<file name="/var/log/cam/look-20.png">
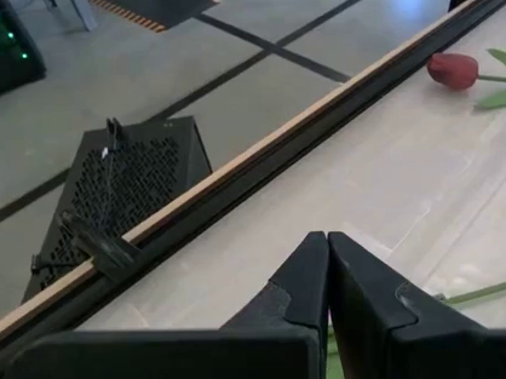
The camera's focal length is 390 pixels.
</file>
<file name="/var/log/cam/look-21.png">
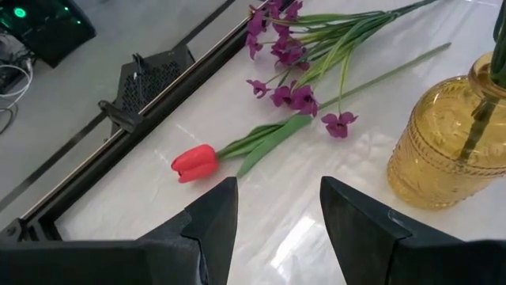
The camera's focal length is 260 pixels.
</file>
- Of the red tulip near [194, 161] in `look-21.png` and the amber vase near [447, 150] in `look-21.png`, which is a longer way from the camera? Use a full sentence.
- Of the red tulip near [194, 161] in `look-21.png` and the amber vase near [447, 150] in `look-21.png`, the camera is farther from the red tulip.
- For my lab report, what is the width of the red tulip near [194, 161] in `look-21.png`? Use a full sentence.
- The width of the red tulip near [194, 161] in `look-21.png` is 1.2 inches.
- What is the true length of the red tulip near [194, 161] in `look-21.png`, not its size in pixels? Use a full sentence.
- The true length of the red tulip near [194, 161] in `look-21.png`, not its pixel size, is 1.7 inches.
